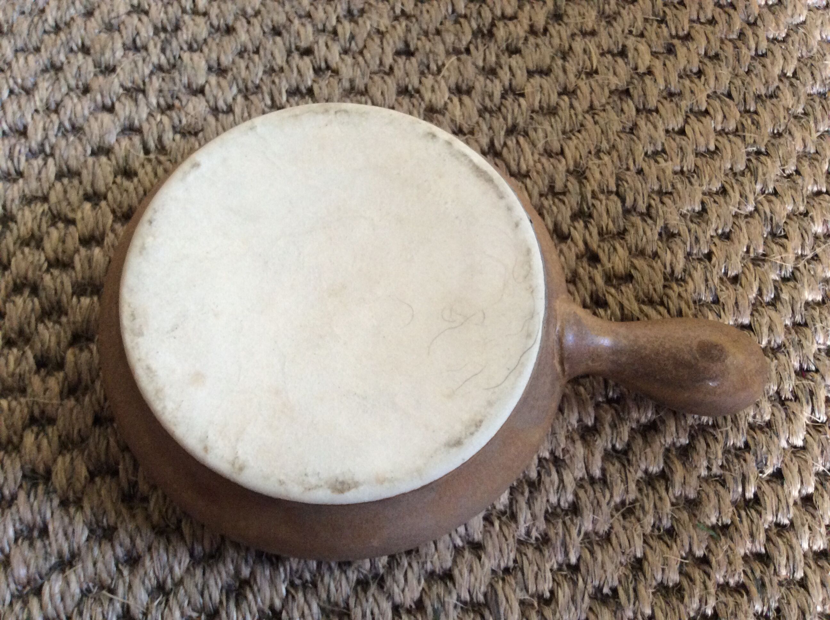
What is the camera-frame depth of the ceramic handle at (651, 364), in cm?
25.3
